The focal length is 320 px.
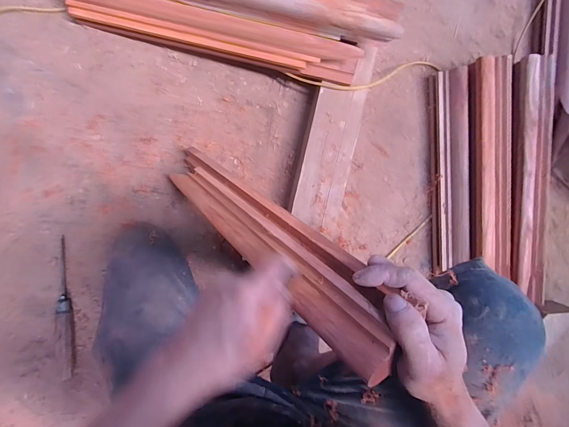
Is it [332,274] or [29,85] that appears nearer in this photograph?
[332,274]

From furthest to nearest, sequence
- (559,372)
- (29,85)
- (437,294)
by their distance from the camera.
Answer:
(559,372) > (29,85) > (437,294)

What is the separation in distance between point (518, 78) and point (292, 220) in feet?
2.082

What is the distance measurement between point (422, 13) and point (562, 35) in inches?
12.00

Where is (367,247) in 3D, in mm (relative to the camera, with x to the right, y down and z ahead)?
(191, 78, 747)

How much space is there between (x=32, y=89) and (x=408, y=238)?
2.807 ft

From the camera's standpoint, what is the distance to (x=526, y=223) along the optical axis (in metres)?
0.690

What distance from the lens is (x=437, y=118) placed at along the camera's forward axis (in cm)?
72.6

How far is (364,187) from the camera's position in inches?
29.12

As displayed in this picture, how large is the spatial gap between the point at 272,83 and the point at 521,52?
595mm

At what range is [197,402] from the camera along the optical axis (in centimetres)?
26.1

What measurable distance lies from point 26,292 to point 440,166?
914 millimetres

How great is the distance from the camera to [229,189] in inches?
18.70

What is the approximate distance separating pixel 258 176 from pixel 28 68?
1.613 feet

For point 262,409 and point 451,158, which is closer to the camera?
point 262,409

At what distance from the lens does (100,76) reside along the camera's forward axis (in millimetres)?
630

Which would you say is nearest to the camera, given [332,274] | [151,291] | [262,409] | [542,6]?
[332,274]

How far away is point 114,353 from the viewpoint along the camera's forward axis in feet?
1.518

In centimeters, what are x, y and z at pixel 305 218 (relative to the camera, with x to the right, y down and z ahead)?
(4.2, 1.1, 65.8)

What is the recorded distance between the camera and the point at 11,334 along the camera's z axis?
637mm

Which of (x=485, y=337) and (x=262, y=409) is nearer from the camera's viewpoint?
(x=485, y=337)

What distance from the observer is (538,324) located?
1.084 feet

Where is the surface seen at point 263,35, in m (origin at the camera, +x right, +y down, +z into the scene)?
(-0.039, -0.324, 0.587)
